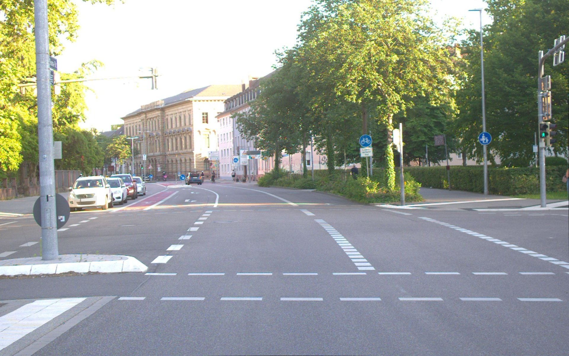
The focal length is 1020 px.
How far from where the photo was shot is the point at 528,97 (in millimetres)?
45341

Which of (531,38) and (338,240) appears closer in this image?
(338,240)

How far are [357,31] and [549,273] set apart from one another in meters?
30.4

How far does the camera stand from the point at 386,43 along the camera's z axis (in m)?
44.4

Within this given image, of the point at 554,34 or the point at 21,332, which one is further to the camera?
the point at 554,34

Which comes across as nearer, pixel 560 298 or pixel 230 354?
pixel 230 354

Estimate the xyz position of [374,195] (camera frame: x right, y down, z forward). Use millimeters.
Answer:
(4137, 932, 45924)

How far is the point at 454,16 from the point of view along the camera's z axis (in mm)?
41198

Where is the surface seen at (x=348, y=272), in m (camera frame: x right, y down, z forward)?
(1.00, 1.48, 15.45)

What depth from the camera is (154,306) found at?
11509 mm

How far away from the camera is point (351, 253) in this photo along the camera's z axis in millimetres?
18845

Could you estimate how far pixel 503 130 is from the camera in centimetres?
5335

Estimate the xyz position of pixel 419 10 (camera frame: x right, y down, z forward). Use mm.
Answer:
(5801, -6871, 43020)

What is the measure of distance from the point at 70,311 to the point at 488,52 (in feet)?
151

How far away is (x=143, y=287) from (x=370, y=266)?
439 centimetres

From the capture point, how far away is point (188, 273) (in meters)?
15.4

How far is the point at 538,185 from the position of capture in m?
44.2

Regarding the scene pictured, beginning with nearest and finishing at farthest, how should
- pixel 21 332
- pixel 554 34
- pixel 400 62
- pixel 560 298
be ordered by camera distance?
pixel 21 332 < pixel 560 298 < pixel 400 62 < pixel 554 34

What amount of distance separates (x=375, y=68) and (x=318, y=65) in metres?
3.23

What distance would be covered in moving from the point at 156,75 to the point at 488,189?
18.2 metres

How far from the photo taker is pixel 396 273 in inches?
606

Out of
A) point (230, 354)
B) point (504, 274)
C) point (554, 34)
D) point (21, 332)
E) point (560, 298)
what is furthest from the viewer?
point (554, 34)

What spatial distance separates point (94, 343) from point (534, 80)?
127ft
